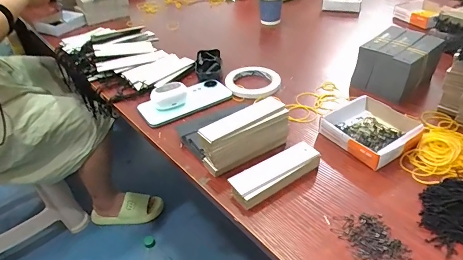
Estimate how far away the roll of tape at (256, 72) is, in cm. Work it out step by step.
Edges: (224, 81), (281, 81)
Physical span ≈ 10.9 cm
Span in the image = 281 − 224 = 57 px
Focal length ≈ 340 px
Depth = focal length × physical span / span in the image = 340 × 10.9 / 57 = 65.0 cm
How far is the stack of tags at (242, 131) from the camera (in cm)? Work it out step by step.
Edges: (202, 158), (288, 118)
Physical span ≈ 13.0 cm
Span in the image = √((288 − 202)² + (158 − 118)²) = 95 px
Depth = focal length × physical span / span in the image = 340 × 13.0 / 95 = 46.5 cm
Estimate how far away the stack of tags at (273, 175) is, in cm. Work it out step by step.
Edges: (233, 197), (319, 152)
Physical span ≈ 12.4 cm
Span in the image = √((319 − 233)² + (197 − 152)²) = 97 px
Depth = focal length × physical span / span in the image = 340 × 12.4 / 97 = 43.5 cm
